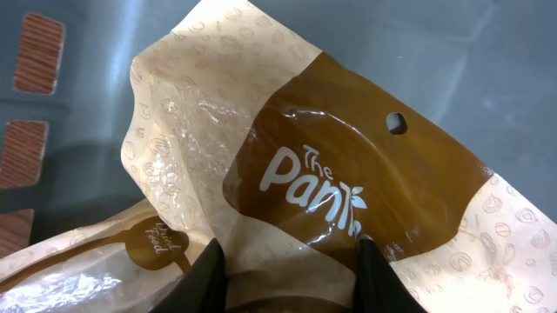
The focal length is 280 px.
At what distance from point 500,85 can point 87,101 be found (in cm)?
15.1

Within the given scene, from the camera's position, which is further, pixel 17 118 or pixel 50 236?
pixel 50 236

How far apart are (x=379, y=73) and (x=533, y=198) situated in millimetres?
63

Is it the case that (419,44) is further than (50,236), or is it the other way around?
(50,236)

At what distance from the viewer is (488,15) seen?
3.41 inches

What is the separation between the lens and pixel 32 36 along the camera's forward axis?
0.094 metres

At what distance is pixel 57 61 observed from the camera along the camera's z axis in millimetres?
103

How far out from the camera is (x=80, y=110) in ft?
0.376

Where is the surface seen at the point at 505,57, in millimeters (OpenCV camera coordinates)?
(70, -31, 87)

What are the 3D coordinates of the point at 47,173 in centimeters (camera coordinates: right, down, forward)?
(-9.5, 0.7, 11.4)

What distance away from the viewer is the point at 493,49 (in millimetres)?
88

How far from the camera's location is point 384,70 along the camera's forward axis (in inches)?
3.80

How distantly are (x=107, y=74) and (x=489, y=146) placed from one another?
5.67 inches

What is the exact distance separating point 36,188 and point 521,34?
180mm

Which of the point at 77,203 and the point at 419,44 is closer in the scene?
the point at 419,44

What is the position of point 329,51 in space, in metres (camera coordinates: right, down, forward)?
(0.018, -0.038, 0.100)

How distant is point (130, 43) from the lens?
0.372ft

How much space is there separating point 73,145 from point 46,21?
4.7 cm

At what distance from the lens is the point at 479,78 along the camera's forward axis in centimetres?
9.0

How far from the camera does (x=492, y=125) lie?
90mm
